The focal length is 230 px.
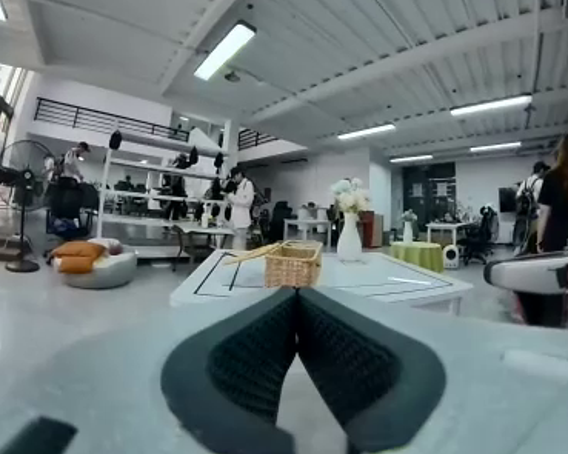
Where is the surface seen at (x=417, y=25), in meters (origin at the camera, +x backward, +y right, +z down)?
(-1.598, 1.398, -2.014)

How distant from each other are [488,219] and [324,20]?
505.2cm

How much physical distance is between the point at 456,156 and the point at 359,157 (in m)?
2.35

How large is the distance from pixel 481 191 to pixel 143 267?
6.53 metres

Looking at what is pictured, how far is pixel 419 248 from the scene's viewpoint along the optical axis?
2.15 metres

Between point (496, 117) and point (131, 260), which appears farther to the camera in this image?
point (496, 117)

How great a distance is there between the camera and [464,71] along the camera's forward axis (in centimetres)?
215.9

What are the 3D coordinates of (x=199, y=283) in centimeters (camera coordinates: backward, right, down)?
(-60.3, -21.8, 15.2)

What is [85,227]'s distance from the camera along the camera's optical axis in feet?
9.31

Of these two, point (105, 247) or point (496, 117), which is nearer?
point (105, 247)

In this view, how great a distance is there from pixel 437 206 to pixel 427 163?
104.6 centimetres

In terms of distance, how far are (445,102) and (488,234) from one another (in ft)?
10.01

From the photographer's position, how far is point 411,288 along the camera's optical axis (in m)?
0.64

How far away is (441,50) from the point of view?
1742 millimetres

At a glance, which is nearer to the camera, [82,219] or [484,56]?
[484,56]

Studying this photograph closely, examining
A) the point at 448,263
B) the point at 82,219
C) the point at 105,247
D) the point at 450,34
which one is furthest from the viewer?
the point at 448,263

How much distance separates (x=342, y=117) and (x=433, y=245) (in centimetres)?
326.8

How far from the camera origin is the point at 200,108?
3.81m

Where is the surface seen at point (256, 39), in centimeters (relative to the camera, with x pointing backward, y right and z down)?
(-214.0, -35.7, -215.3)

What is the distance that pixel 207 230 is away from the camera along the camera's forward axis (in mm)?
2882

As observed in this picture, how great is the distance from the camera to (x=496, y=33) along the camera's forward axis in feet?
4.11

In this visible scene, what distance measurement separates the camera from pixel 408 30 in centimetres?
169.7

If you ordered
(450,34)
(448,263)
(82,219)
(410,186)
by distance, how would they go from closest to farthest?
(450,34) < (82,219) < (448,263) < (410,186)
